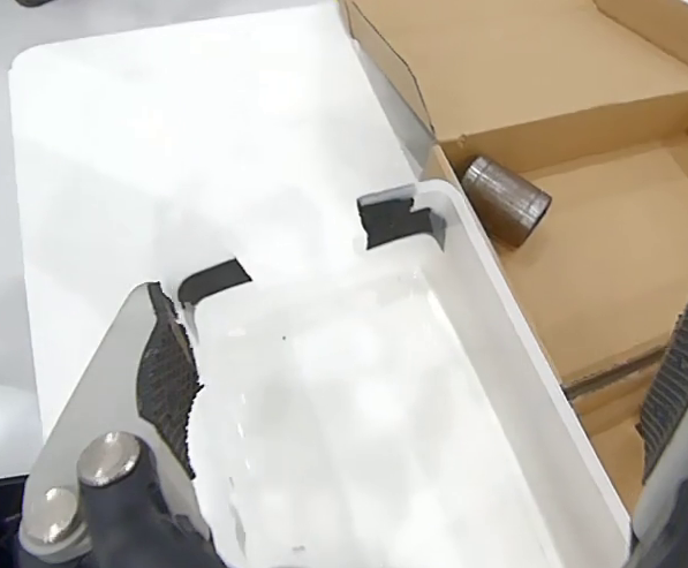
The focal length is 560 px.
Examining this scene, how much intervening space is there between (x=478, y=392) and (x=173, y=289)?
0.785 ft

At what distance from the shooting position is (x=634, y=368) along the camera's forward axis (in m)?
0.397

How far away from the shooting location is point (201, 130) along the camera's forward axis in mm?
519

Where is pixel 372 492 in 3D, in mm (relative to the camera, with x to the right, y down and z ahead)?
(16, 140, 379)

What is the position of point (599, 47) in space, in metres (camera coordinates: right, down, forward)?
(0.261, -0.250, 0.536)

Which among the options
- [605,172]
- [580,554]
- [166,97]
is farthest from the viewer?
[166,97]

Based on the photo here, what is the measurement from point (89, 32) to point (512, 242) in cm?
142.3

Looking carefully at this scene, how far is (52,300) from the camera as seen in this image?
1.467 feet

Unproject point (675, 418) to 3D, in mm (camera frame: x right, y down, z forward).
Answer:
(53, 23, 83)

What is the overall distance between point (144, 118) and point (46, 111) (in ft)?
0.271

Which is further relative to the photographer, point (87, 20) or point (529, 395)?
point (87, 20)

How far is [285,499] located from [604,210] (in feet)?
1.171

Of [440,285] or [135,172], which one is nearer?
[440,285]

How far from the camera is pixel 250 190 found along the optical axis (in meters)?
0.491

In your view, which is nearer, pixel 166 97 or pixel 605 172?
pixel 605 172

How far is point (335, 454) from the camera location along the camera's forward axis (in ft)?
1.284

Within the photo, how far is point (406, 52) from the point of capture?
1.783 feet

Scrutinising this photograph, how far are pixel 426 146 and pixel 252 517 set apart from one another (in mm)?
320

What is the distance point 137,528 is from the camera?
0.253ft

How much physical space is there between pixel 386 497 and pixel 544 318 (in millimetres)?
180

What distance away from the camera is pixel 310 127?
0.522 metres

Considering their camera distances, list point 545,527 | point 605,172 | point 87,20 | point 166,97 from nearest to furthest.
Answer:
1. point 545,527
2. point 605,172
3. point 166,97
4. point 87,20

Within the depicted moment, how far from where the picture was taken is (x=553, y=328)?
42.7 centimetres
